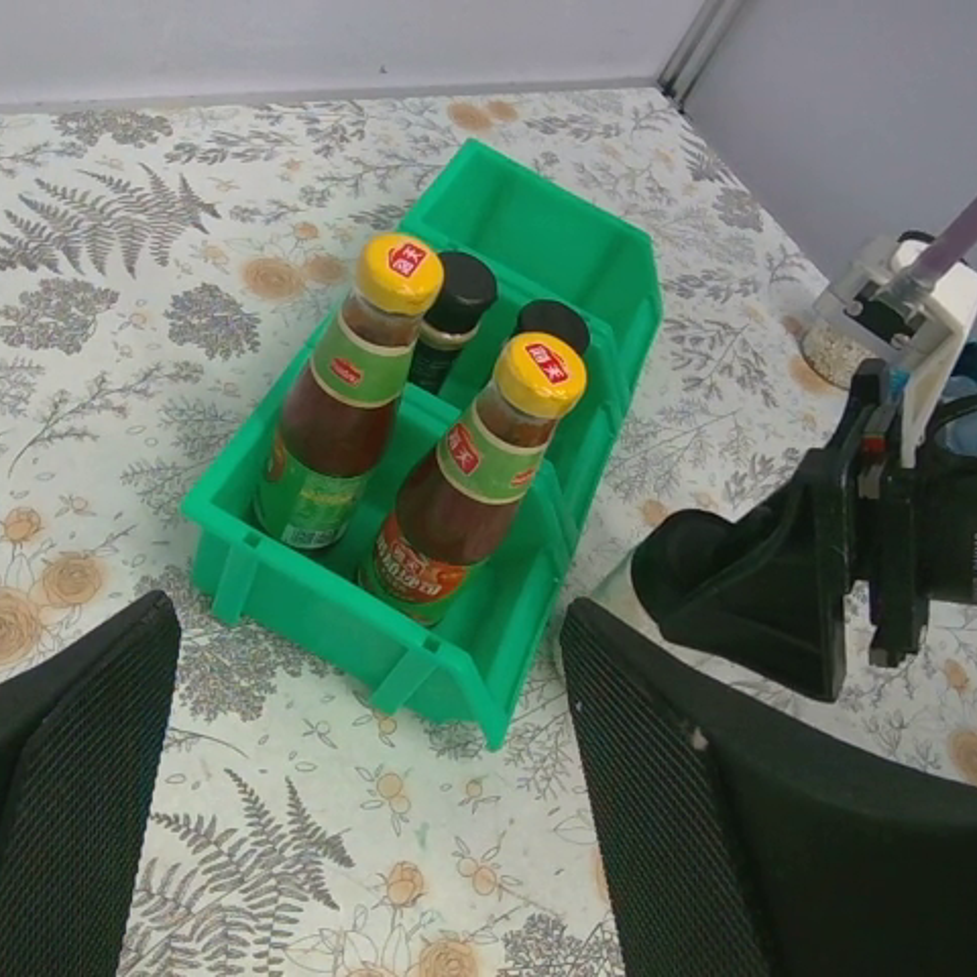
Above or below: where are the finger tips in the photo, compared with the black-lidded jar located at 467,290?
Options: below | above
below
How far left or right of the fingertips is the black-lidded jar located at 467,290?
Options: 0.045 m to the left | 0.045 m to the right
0.045 m to the right
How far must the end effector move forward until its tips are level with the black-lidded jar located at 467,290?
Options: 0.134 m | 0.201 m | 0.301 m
0.301 m
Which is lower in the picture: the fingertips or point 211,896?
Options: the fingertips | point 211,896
point 211,896
